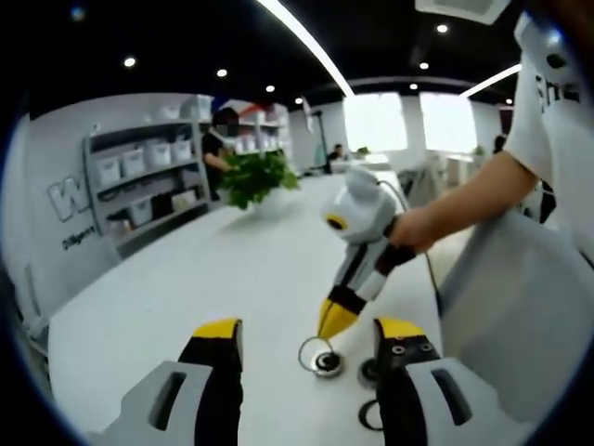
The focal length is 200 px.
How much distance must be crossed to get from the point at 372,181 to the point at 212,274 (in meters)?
0.463

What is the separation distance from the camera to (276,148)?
3987 mm

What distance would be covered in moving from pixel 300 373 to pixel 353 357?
0.244ft

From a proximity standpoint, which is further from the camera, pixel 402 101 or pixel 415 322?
pixel 402 101

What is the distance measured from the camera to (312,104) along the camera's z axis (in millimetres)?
4707

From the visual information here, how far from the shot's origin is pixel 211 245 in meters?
0.680

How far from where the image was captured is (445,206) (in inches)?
8.48

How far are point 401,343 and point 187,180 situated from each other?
3.075 meters

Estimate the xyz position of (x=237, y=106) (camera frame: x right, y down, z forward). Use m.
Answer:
(-1.316, -2.429, 3.217)

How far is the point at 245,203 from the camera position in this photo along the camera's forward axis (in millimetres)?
825

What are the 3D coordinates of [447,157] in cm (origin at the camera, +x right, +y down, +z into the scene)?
(330.6, -164.0, 343.1)

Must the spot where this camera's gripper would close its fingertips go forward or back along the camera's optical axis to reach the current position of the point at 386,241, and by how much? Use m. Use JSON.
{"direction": "forward", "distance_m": 0.084}

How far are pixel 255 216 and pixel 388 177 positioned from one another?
3.401ft

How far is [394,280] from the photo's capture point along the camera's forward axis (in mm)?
356

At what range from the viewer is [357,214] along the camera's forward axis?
205 millimetres

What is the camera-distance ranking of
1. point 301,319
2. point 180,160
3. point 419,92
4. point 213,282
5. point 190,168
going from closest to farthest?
point 301,319
point 213,282
point 180,160
point 190,168
point 419,92

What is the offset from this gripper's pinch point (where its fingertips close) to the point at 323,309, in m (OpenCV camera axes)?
(0.020, 0.039, 0.108)

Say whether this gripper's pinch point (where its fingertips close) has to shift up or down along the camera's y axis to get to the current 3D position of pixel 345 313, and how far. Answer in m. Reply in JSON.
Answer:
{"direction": "down", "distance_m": 0.031}

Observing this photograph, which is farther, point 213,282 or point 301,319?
point 213,282

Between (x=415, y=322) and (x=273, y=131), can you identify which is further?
(x=273, y=131)

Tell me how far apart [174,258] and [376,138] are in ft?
16.448

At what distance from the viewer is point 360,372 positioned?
18.5 cm

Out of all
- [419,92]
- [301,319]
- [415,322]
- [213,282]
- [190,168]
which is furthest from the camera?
[419,92]

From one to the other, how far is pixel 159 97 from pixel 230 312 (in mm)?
3216

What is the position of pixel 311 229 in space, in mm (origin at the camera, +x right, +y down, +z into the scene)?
(26, 3, 668)

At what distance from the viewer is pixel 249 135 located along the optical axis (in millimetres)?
3289

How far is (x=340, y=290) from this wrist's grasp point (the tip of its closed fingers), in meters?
0.123
